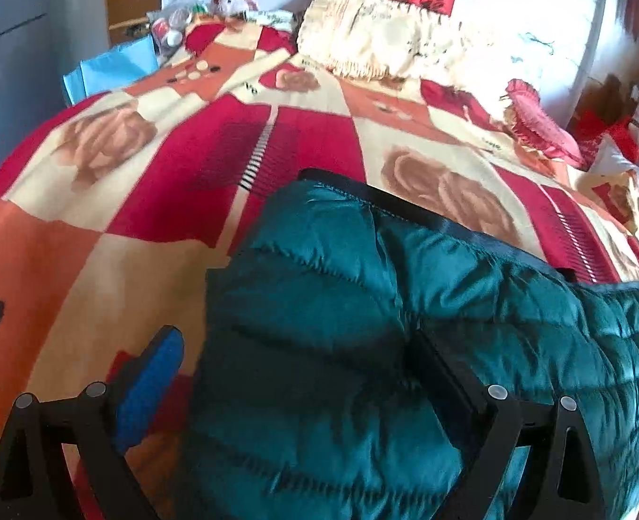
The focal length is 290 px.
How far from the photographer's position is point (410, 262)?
12.3 centimetres

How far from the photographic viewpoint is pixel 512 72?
72.6 cm

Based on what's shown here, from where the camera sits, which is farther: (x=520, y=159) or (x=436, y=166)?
(x=520, y=159)

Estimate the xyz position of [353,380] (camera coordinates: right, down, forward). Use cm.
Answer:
(1.3, 4.4, 10.1)

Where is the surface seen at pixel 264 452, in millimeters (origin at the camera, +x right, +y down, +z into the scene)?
(-17, 64, 80)

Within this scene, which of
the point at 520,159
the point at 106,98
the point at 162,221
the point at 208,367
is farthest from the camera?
the point at 520,159

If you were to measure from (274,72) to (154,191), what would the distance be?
436 millimetres

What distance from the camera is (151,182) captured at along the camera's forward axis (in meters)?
0.262

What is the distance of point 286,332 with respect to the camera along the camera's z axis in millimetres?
106

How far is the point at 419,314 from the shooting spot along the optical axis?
0.393 feet

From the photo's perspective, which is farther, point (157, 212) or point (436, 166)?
point (436, 166)

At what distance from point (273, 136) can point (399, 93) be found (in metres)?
0.525

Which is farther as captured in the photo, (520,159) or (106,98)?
(520,159)

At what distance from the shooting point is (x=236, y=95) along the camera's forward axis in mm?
418

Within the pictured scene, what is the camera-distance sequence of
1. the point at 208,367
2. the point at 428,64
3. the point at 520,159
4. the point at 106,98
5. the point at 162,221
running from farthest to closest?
the point at 428,64 > the point at 520,159 > the point at 106,98 > the point at 162,221 > the point at 208,367

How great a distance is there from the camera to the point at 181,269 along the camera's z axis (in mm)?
203

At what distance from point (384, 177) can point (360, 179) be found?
33 mm

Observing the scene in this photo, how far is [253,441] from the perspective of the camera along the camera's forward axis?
0.270 feet

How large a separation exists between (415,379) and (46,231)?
0.341 meters

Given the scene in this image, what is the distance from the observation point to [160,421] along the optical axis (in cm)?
13.8

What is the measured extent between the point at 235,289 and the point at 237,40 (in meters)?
0.784

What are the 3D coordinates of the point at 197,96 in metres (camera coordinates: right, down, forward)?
(-0.201, -0.278, 0.404)

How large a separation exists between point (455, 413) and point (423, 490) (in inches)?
1.57
